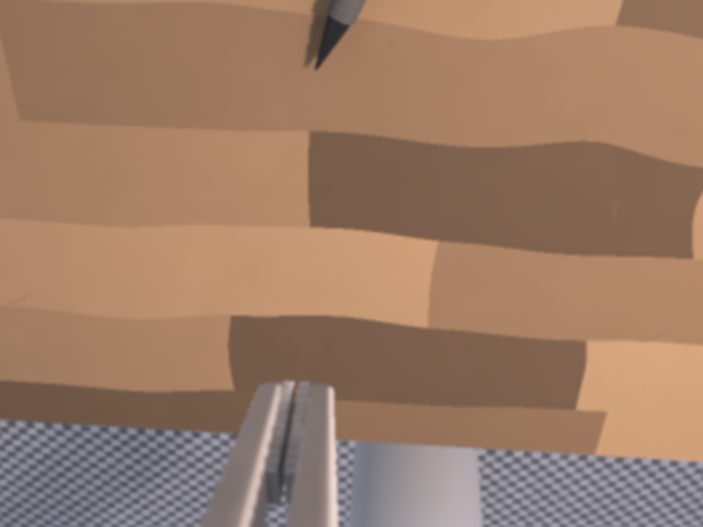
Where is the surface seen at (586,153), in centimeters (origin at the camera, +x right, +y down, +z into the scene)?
(9.0, -4.2, 33.8)

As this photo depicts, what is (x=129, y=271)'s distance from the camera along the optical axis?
386mm

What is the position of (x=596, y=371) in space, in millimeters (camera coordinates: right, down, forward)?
(112, 49, 405)

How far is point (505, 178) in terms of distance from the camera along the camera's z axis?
0.346 m

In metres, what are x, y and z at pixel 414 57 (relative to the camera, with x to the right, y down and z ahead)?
(0.023, -0.074, 0.319)

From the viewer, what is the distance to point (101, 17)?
1.042 ft

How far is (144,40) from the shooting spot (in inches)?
12.67

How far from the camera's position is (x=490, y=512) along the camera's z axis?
1.486 metres

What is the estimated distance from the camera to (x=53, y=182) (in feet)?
1.183

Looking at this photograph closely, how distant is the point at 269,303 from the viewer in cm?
39.2

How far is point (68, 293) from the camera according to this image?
1.297 ft

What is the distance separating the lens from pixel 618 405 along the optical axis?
417 mm
